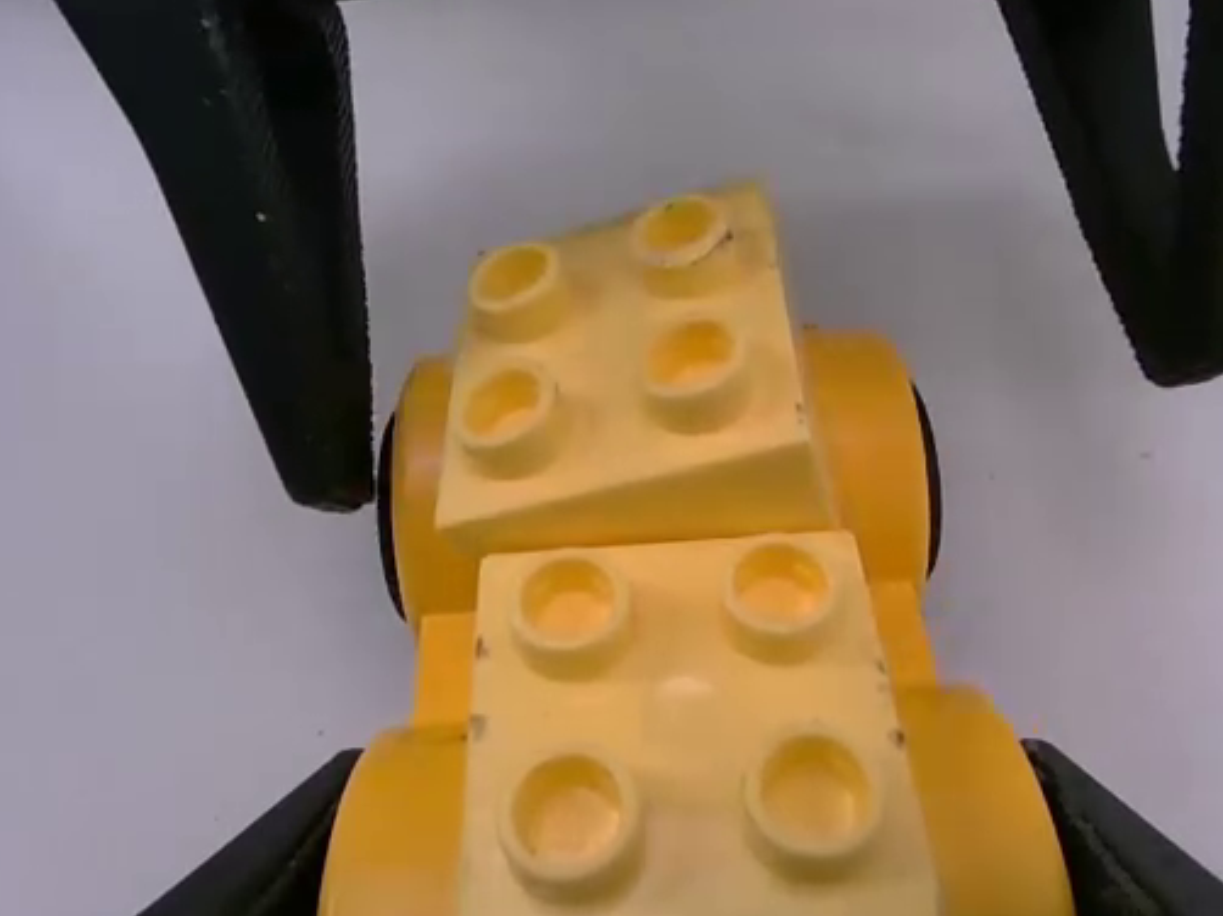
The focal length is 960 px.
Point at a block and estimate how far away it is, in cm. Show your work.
Location: (629, 386)
Opposite edges: (453, 381), (798, 356)
Size in pixels = sqrt((798 - 453)^2 + (381 - 356)^2) = 346 px
Real size: about 3.3 cm
Depth = focal length * real size / size in pixels = 960 * 3.3 / 346 = 9.2 cm
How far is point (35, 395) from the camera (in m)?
0.16
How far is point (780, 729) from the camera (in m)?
0.07
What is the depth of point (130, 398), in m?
0.16
